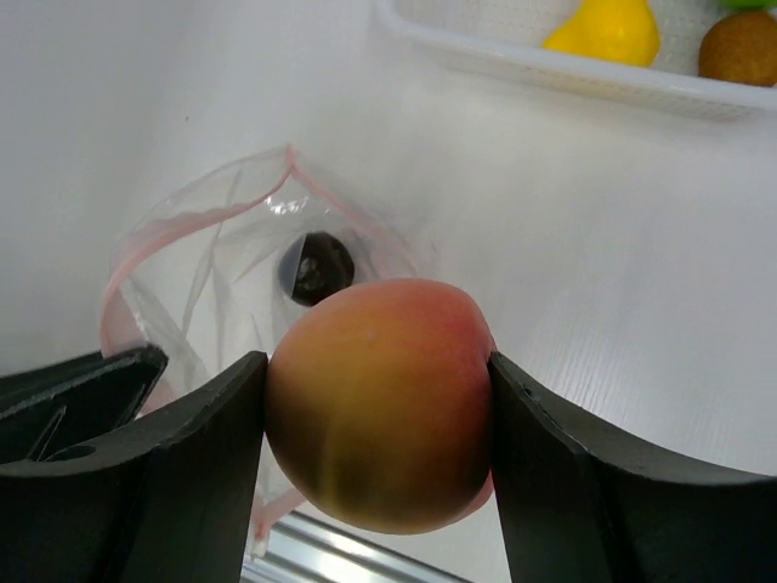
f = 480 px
[request] If the brown fruit @ (741, 46) were spun around to face directly toward the dark purple fruit @ (322, 265), which side of the picture would it be facing, left or right?
[reply] left
[request] If the peach-orange fake fruit @ (379, 407) and the brown fruit @ (741, 46) were lined up directly in front of the lens without changing how far each is from it, which would be at least partly hidden, the brown fruit @ (741, 46) or the peach-orange fake fruit @ (379, 407)?
[reply] the brown fruit
[request] If a portrait-mode effect kept the foreground crisp and blurred the background, which of the dark purple fruit @ (322, 265) or the peach-orange fake fruit @ (379, 407) would end up sharper?
[reply] the peach-orange fake fruit
[request] In standard image coordinates, where y grows downward, which of the peach-orange fake fruit @ (379, 407) or the brown fruit @ (741, 46) has the smaller y value?
[reply] the brown fruit
[request] Which sits closer to the frame's right border: the brown fruit @ (741, 46) or the dark purple fruit @ (322, 265)?
[reply] the brown fruit
